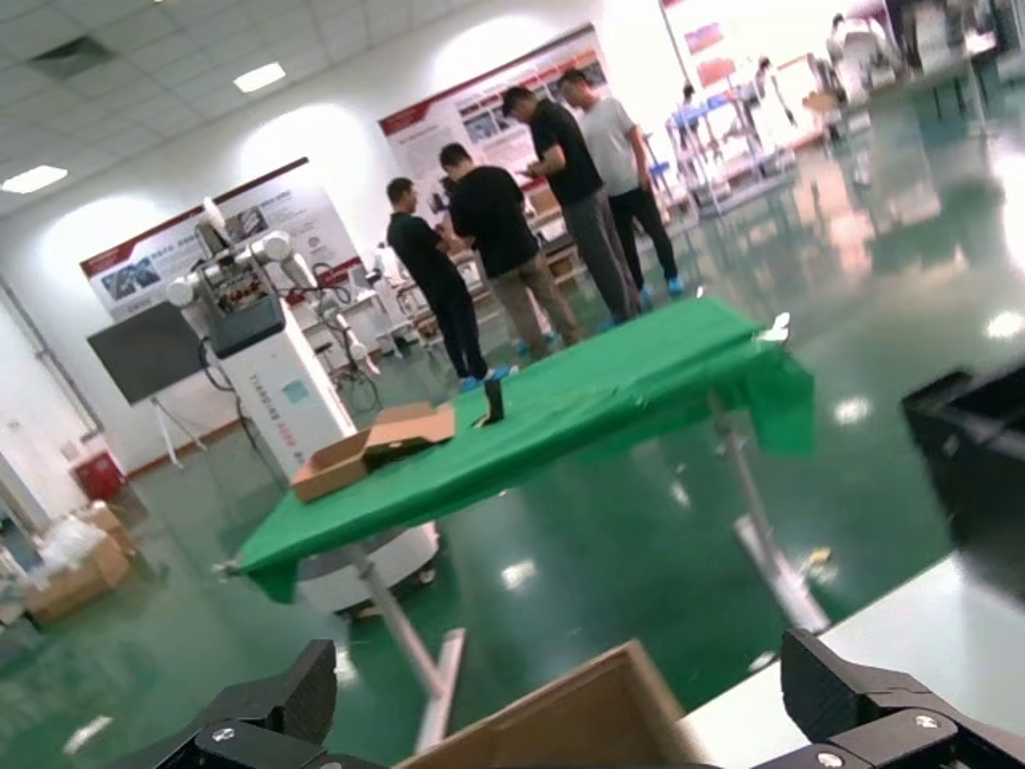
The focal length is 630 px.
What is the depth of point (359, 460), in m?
1.457
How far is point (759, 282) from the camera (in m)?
4.055
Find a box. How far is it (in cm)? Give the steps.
Pixel: (404, 431)
Opposite edges: (292, 484), (451, 408)
Size in the image = sqrt((451 - 292)^2 + (484 - 408)^2) = 176 px
Physical size ≈ 43.1 cm
Depth = focal length * physical size / size in the image = 630 * 43.1 / 176 = 154.3 cm
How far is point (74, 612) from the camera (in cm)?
391.8
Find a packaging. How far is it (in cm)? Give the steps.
Pixel: (72, 588)
Opposite edges: (67, 569), (89, 603)
Size in the image = sqrt((89 - 67)^2 + (603 - 569)^2) = 40 px
Physical size ≈ 25.6 cm
Depth = focal length * physical size / size in the image = 630 * 25.6 / 40 = 403.2 cm
